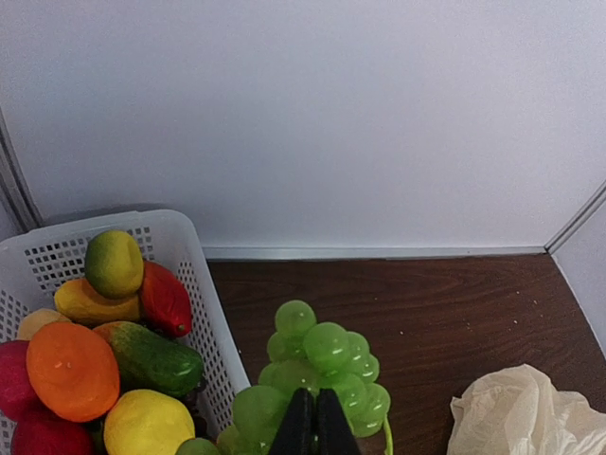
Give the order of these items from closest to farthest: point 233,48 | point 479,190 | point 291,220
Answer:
point 233,48 → point 291,220 → point 479,190

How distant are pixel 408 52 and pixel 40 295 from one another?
1.727 feet

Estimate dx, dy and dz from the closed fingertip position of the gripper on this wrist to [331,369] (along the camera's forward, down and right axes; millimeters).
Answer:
(16, -5, 6)

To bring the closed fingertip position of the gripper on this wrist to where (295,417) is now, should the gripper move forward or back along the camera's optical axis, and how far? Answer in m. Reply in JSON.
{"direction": "back", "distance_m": 0.020}

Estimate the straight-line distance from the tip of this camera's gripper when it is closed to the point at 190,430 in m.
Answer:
0.17

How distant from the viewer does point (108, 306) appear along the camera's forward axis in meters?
0.30

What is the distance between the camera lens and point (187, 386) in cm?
23.5

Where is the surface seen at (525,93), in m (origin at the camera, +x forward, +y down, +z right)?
(0.357, -0.207, 0.310)

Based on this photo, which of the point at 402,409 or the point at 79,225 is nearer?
the point at 79,225

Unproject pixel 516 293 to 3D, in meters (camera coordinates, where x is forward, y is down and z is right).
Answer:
(0.578, 0.120, 0.438)

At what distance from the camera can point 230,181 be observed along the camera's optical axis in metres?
0.38

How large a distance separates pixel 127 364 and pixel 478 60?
1.600 ft

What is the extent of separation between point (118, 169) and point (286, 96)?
0.703ft

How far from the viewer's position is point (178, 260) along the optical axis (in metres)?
0.35

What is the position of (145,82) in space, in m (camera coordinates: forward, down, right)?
(0.261, -0.152, -0.164)

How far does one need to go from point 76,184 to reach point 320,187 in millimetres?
324

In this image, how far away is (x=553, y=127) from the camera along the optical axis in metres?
0.41

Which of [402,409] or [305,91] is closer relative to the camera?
[305,91]

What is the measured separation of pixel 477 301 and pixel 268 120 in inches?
18.77

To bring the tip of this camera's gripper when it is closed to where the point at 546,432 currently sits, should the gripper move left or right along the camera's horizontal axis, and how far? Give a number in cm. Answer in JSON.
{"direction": "right", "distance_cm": 25.5}

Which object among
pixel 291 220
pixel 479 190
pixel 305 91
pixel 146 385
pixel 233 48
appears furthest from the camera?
pixel 479 190

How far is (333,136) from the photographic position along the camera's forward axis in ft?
1.20

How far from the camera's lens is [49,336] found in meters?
0.18

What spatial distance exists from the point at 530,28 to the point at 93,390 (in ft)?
1.91

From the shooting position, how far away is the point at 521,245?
70.9 cm

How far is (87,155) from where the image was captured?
30.1 cm

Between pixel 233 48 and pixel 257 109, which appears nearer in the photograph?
pixel 233 48
